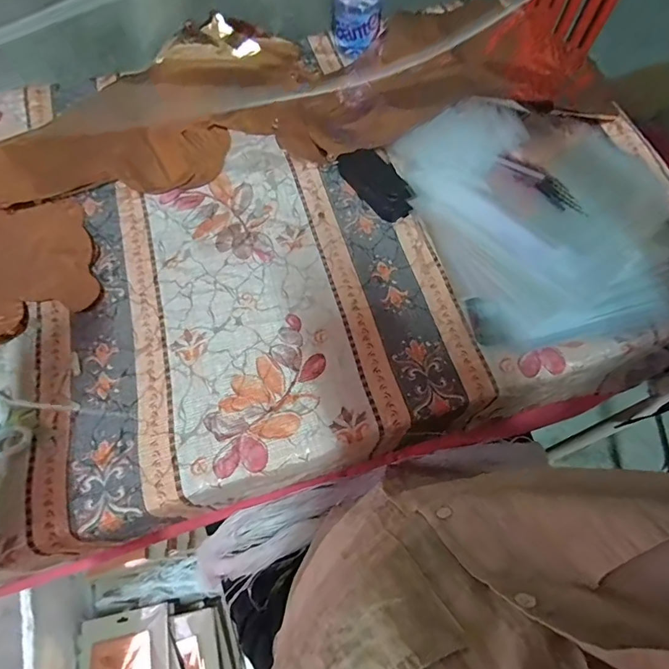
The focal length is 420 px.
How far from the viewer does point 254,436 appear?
390 millimetres

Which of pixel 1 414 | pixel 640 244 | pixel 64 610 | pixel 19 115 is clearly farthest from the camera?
pixel 64 610

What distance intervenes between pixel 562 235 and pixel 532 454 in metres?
0.275

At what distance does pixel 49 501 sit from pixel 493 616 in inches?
14.39

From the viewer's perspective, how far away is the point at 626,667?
0.159 meters

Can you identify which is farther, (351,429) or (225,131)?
(225,131)

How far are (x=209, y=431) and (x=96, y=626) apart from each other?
69.3 centimetres

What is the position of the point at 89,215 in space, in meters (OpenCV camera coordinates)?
(-0.290, -0.140, 0.514)

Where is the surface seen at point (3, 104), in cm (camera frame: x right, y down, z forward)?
(-43.6, -30.2, 58.2)

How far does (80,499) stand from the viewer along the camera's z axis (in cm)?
36.5

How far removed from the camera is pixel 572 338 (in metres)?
0.426

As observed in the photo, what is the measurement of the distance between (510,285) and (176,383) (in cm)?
35.4

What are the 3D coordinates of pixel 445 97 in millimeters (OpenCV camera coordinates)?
(151, -321, 580)

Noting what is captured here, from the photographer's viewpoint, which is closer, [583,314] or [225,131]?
[583,314]

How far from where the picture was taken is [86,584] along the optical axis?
0.870m

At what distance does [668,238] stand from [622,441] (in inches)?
35.67

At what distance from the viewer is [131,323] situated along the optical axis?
455 millimetres

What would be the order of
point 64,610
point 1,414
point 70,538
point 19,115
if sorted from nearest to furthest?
point 70,538
point 1,414
point 19,115
point 64,610

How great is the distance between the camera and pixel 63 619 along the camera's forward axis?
77.5cm

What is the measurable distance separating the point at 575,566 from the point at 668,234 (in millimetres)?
428

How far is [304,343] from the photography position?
1.444 feet

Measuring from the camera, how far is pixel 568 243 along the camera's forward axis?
17.41 inches
